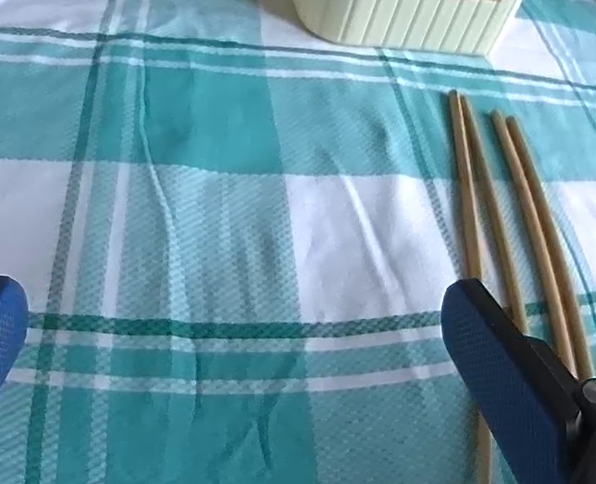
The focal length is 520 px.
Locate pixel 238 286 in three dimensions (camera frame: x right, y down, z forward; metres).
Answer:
(-0.023, 0.018, 0.205)

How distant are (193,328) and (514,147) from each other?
0.210m

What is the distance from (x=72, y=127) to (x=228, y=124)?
7.7 centimetres

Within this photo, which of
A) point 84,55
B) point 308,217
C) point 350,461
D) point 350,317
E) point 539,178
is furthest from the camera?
point 539,178

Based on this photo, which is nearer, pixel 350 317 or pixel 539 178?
pixel 350 317

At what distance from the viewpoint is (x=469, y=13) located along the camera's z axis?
30.6 cm

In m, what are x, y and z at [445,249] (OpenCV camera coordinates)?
(0.069, 0.005, 0.239)

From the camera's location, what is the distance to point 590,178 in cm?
29.8

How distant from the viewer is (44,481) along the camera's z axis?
0.146m

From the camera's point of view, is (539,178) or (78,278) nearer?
(78,278)

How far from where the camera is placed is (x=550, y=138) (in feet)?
1.016

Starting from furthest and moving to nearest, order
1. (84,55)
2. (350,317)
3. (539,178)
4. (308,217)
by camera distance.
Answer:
(539,178), (84,55), (308,217), (350,317)

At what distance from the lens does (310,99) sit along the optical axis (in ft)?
0.896

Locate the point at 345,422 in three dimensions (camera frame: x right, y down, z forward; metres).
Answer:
(0.019, 0.067, 0.185)

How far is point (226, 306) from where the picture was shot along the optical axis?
199 millimetres

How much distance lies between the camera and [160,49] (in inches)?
10.54

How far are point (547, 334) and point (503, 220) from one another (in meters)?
0.064

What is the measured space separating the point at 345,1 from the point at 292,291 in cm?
17.8

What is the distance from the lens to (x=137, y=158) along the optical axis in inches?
8.84

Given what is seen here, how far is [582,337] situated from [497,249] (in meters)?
0.064

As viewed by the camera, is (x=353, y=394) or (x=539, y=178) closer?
(x=353, y=394)

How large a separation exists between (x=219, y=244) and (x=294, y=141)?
2.83 inches

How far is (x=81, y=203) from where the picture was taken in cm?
20.6
